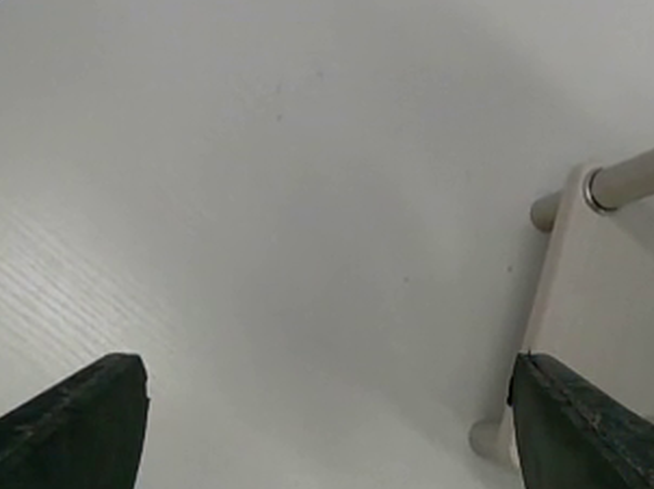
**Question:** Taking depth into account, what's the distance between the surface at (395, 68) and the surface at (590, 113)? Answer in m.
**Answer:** Roughly 0.15 m.

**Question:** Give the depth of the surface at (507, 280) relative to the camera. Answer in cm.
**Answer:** Roughly 57 cm.

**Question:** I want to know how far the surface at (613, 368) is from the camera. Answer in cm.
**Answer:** Roughly 50 cm.

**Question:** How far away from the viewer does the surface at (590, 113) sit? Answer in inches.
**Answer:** Roughly 24 in.

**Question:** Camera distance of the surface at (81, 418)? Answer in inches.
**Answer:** Roughly 5 in.

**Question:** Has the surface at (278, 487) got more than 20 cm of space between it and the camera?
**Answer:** Yes.

